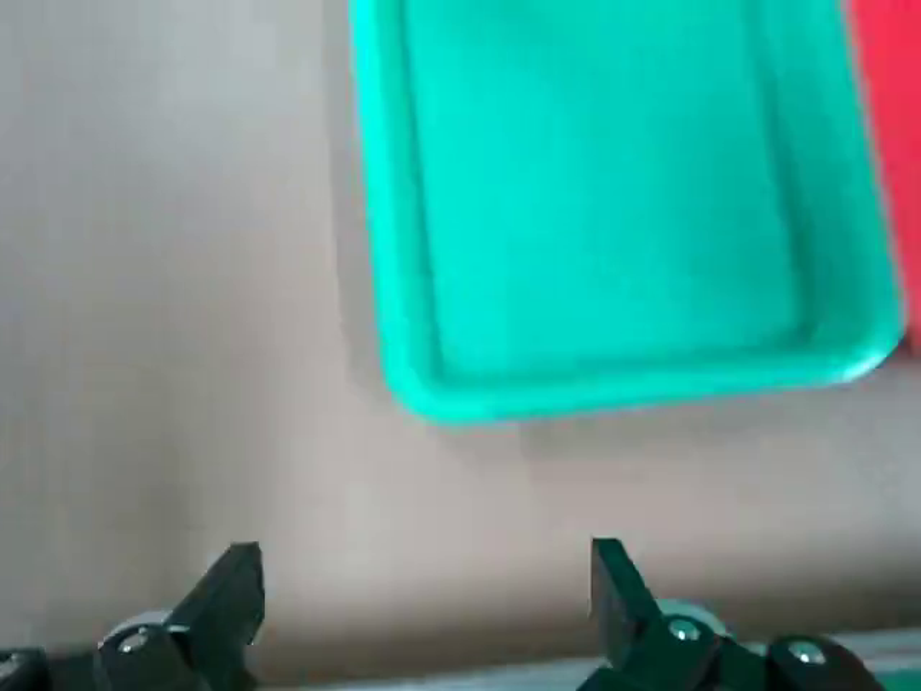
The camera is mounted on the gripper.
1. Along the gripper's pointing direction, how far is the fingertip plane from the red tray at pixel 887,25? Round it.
8 in
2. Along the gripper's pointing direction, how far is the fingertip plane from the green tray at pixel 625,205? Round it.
7 in
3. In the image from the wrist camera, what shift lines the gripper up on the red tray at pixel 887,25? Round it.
right: 10 in / up: 9 in
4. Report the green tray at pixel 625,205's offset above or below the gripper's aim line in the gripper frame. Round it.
up: 5 in
